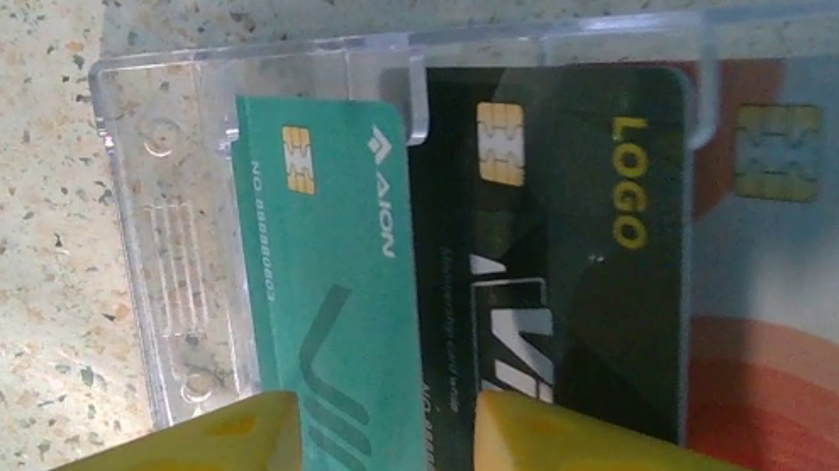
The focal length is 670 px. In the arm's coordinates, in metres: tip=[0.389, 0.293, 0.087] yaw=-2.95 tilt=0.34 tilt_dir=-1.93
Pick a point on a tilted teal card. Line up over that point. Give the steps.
Tilted teal card: pixel (327, 275)
Going straight down, the gripper lands at: (377, 395)
Offset right in the picture ≈ -0.006 m
Offset up in the picture ≈ 0.016 m
Picture right, in the arm's axes = (cos(yaw), sin(yaw)) = (cos(-2.95), sin(-2.95)) = (-0.982, -0.190)
Picture up, in the arm's axes = (-sin(yaw), cos(yaw)) = (0.190, -0.982)
Move = offset right × picture right + offset up × picture up = -0.006 × (-0.982, -0.190) + 0.016 × (0.190, -0.982) = (0.009, -0.015) m
Target = tip + move = (0.389, 0.293) + (0.009, -0.015) = (0.398, 0.278) m
Distance to move = √(0.009² + (-0.015)²) = 0.017 m
Lined up already (within 0.02 m)? 0.017 < 0.02, so yes
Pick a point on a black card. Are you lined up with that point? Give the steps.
Black card: pixel (563, 256)
Going straight down, the gripper lands at: (377, 395)
Offset right in the picture ≈ 0.021 m
Offset up in the picture ≈ 0.025 m
Picture right, in the arm's axes = (cos(yaw), sin(yaw)) = (cos(-2.95), sin(-2.95)) = (-0.982, -0.190)
Picture up, in the arm's axes = (-sin(yaw), cos(yaw)) = (0.190, -0.982)
Move = offset right × picture right + offset up × picture up = 0.021 × (-0.982, -0.190) + 0.025 × (0.190, -0.982) = (-0.016, -0.029) m
Target = tip + move = (0.389, 0.293) + (-0.016, -0.029) = (0.373, 0.264) m
Distance to move = √((-0.016)² + (-0.029)²) = 0.033 m
Lined up (within 0.02 m)? 0.033 ≥ 0.02, so no
